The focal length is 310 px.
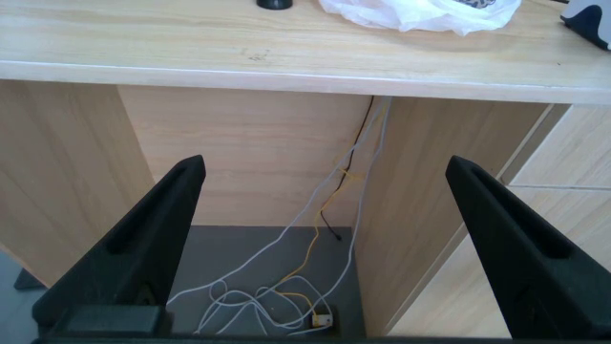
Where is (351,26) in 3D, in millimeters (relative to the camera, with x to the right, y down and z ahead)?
(59, -186, 371)

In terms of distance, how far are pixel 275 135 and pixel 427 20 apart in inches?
23.85

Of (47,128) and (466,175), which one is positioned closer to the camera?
(466,175)

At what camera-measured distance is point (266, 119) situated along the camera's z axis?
2.885 feet

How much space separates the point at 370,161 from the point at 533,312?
92.5 cm

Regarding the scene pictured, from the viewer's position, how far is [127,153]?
0.859m

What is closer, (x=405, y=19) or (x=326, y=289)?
(x=405, y=19)

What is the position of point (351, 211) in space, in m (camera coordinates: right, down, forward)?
(0.185, 0.114, 1.182)

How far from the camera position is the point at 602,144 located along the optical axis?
0.395 metres

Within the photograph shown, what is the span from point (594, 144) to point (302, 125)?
0.636 metres

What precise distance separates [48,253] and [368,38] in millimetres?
683

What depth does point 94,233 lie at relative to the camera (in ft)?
2.367

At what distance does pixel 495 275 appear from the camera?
99 millimetres

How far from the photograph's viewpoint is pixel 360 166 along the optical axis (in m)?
1.008

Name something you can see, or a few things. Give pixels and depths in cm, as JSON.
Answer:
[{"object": "counter", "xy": [285, 48], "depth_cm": 32.6}]

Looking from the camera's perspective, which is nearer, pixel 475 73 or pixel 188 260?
pixel 475 73

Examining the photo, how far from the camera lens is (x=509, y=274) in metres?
0.092

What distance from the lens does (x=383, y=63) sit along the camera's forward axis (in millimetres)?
321
